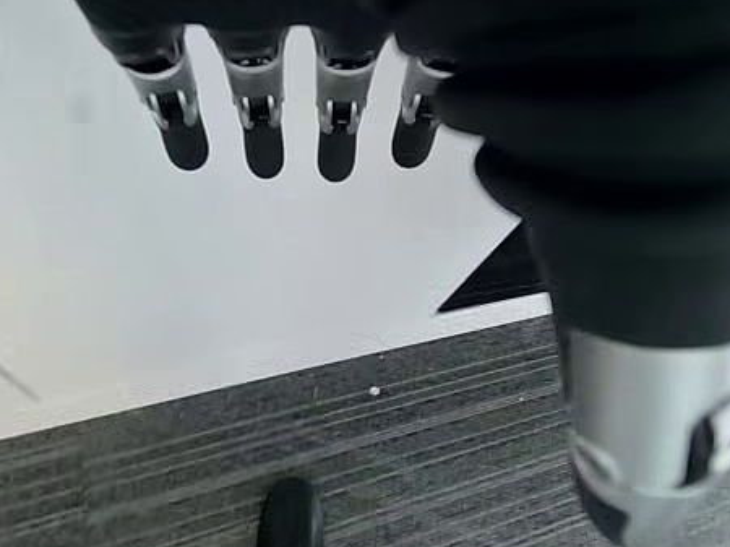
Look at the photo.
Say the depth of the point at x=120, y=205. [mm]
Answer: 256 mm
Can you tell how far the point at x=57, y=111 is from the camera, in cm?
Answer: 19.5 cm
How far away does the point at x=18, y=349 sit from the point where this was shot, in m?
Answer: 0.356 m
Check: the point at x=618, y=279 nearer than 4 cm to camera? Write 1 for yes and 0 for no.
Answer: 0
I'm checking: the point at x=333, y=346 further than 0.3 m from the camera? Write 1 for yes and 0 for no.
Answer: 1
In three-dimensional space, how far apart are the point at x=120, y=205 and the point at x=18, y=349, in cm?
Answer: 18.6 cm
